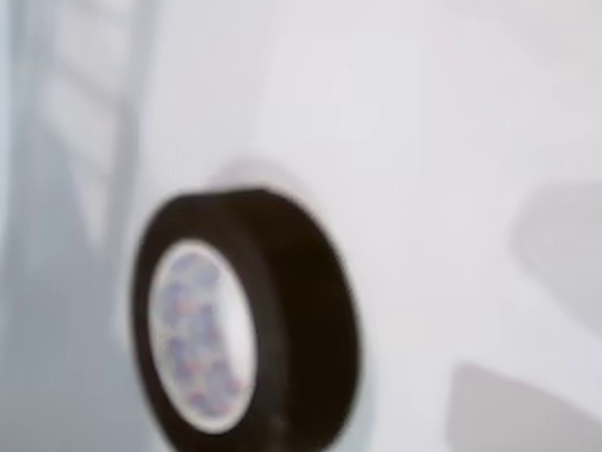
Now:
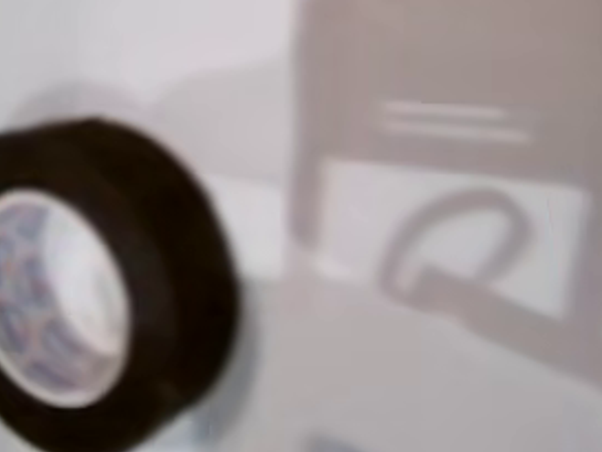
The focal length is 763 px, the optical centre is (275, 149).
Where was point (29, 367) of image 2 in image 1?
[191, 396]
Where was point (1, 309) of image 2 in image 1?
[175, 345]
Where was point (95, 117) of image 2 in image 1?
[263, 187]
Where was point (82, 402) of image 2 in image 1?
[216, 429]
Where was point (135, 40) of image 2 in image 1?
[295, 119]
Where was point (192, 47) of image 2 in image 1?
[337, 124]
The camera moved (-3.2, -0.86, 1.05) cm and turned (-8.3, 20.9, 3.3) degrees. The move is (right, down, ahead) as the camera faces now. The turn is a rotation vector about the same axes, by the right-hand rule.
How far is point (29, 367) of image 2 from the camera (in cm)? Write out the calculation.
Same point in image 1: (191, 396)
Lens distortion: small
Without the rotation = (191, 396) rotated by (8.3, -20.9, -3.3) degrees = (-94, 311)
Shift in x = -94 - 29 = -123 px
Pixels from centre = -94 - 275 = -369 px
Depth = (focal length × move right - pixels from centre × move ahead) / shift = (763 × (-3.2) - (-369) × 1.05) / (-123) = (-2441.6 - (-387.45)) / (-123) = -2054.15 / (-123) = 16.7 cm
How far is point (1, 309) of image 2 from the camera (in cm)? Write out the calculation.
Same point in image 1: (175, 345)
Lens distortion: small
Without the rotation = (175, 345) rotated by (8.3, -20.9, -3.3) degrees = (-119, 260)
Shift in x = -119 - 1 = -120 px
Pixels from centre = -119 - 275 = -394 px
Depth = (focal length × move right - pixels from centre × move ahead) / shift = (763 × (-3.2) - (-394) × 1.05) / (-120) = (-2441.6 - (-413.7)) / (-120) = -2027.9 / (-120) = 16.9 cm
